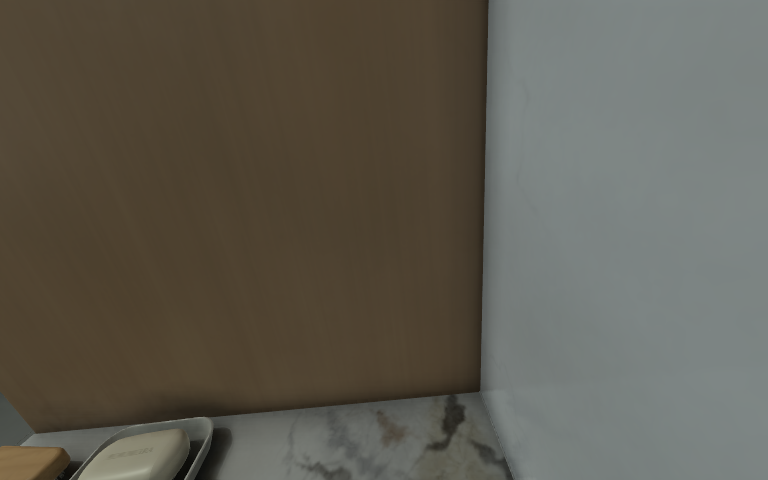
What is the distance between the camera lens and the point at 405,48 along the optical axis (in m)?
0.20

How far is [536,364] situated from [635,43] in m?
0.18

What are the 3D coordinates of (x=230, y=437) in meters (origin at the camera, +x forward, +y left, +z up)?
(0.311, 0.176, -0.227)

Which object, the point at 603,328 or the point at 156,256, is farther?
the point at 156,256

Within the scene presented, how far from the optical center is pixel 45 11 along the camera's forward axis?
0.19 meters

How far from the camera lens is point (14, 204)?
241 mm

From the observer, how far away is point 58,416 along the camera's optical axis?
33.6 cm

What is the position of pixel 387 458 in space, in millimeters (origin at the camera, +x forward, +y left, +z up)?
(273, -4, -220)

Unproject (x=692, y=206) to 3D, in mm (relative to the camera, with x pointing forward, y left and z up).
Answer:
(79, -89, 10)

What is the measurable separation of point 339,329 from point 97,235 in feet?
0.80

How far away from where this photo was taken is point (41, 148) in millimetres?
225

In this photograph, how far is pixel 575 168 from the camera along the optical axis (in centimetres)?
12.5

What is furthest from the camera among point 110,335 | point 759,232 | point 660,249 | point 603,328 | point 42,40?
point 110,335

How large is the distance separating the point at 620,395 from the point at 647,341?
0.03 meters

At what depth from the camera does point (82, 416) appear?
33.7cm

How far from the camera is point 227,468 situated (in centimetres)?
28.1

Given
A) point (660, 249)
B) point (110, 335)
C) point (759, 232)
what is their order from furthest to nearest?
point (110, 335)
point (660, 249)
point (759, 232)

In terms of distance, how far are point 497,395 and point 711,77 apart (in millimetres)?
280

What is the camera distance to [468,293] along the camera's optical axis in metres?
0.28

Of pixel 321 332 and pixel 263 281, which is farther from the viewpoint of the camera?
pixel 321 332

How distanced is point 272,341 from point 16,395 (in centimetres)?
32.3

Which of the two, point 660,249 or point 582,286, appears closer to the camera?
point 660,249

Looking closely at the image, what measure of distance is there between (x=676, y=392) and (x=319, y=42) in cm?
26.9
